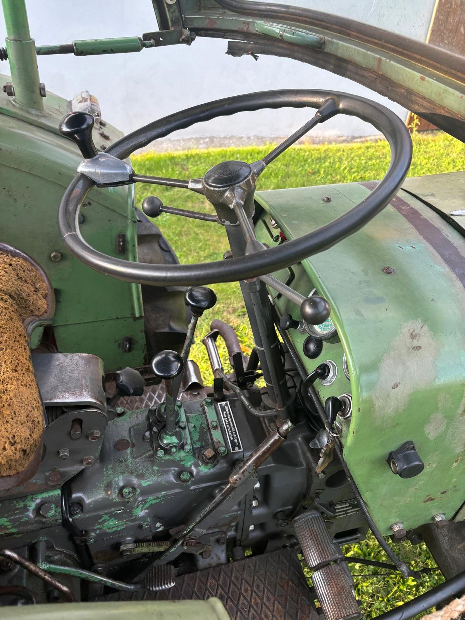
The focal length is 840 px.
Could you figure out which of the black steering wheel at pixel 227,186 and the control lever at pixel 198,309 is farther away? The control lever.
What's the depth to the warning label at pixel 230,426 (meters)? Around 1.313 m.
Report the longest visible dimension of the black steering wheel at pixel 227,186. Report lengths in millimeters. Roughly 449 mm.
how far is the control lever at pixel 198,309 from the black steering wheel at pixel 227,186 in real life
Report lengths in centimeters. Just about 22.5 cm.
